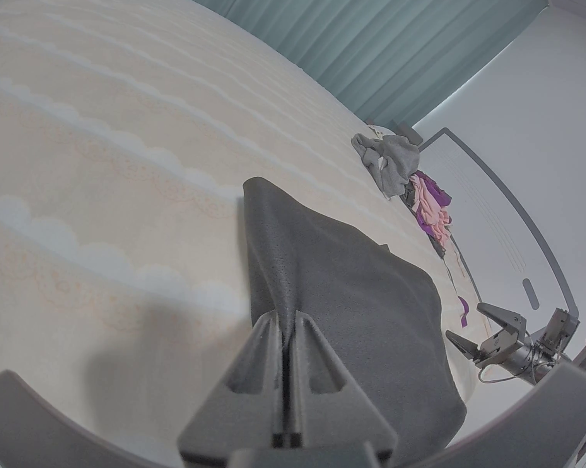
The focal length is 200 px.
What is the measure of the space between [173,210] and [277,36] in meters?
1.533

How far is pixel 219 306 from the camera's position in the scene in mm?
99

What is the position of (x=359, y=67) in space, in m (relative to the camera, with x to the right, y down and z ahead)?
(0.496, -1.192, 1.121)

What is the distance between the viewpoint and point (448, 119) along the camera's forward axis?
117.9 centimetres

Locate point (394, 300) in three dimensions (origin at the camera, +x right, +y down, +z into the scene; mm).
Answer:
(101, 69, 186)

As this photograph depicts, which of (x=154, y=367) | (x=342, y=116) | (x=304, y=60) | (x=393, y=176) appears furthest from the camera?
(x=304, y=60)

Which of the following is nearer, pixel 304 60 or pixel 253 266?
pixel 253 266

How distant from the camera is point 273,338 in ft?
0.242

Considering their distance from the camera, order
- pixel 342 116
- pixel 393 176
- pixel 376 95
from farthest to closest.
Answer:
pixel 376 95, pixel 342 116, pixel 393 176

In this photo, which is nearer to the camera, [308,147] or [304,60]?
[308,147]

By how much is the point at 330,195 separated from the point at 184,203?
0.576 feet

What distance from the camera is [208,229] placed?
0.116 m

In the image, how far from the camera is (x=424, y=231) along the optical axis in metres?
0.574

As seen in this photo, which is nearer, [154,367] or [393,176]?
[154,367]

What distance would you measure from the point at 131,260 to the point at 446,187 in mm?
1489

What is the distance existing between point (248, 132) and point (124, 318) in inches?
7.76

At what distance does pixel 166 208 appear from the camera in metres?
0.103

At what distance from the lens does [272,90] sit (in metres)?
0.328

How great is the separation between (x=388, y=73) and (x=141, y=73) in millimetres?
1697

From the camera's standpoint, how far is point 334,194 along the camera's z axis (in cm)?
25.4

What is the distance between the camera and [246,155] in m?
0.173

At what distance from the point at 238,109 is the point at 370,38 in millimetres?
1511

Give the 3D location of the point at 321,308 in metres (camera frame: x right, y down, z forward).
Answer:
(0.019, 0.049, 0.127)
